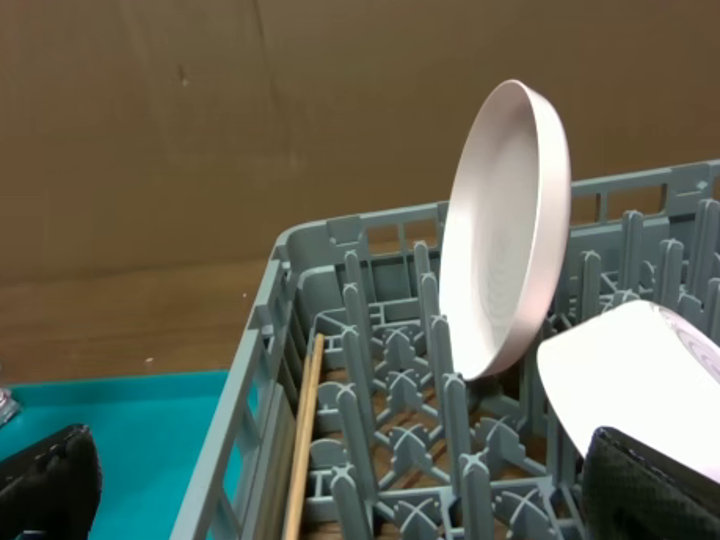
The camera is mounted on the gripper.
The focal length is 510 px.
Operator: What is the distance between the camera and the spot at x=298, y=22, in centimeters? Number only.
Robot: 52.0
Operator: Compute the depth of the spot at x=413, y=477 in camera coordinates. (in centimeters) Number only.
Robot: 29.2
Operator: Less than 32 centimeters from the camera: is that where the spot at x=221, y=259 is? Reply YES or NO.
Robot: NO.
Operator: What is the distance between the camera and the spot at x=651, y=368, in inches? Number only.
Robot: 7.4
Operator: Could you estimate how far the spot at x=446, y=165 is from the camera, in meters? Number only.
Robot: 0.577
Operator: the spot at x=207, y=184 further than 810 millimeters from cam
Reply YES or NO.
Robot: NO.
